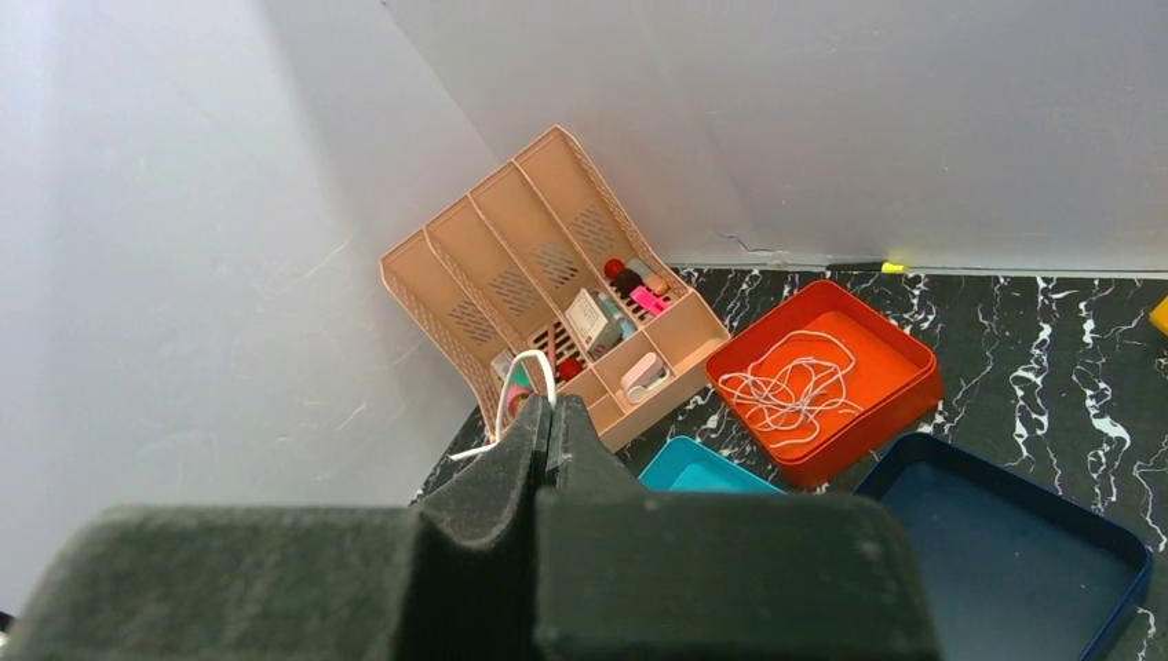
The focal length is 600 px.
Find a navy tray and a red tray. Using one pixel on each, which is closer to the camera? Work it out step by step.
Navy tray: pixel (1036, 572), depth: about 46.6 cm
Red tray: pixel (821, 302), depth: about 72.3 cm
Comparison: 46.6 < 72.3
Answer: navy tray
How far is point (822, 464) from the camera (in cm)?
58.6
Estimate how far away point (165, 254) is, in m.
0.696
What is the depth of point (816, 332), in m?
0.724
